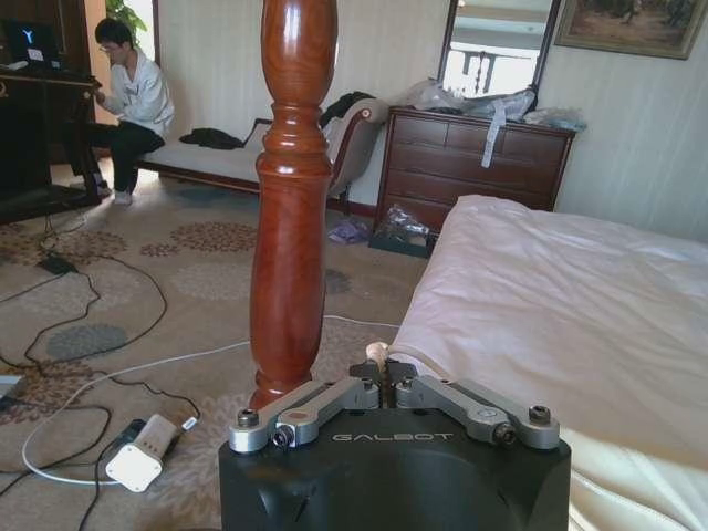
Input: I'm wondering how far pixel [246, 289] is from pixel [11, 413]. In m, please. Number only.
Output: 1.02
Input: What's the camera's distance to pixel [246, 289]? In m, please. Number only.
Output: 2.05
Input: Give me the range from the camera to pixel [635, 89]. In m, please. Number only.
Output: 2.88
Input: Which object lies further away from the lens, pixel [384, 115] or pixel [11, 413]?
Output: pixel [384, 115]
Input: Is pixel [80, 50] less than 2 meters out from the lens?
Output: No.
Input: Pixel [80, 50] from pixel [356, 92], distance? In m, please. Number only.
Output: 2.64
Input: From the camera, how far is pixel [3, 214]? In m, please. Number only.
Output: 2.43
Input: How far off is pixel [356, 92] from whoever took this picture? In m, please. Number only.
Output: 3.21
